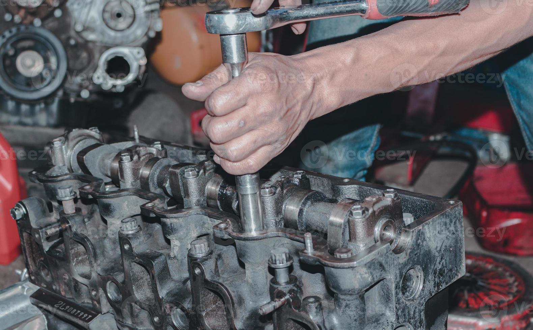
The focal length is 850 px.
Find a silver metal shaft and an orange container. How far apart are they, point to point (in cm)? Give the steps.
Silver metal shaft: at (247, 180), depth ≈ 68.2 cm
Orange container: at (191, 44), depth ≈ 130.0 cm
Difference in the image plane ≈ 22.0 cm
Depth difference = 130.0 − 68.2 = 61.8 cm
Distance = √(difference in the image plane² + depth difference²) = √(22.0² + 61.8²) = 65.6 cm
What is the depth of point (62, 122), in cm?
121.8
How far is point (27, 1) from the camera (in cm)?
113.8
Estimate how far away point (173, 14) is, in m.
1.299
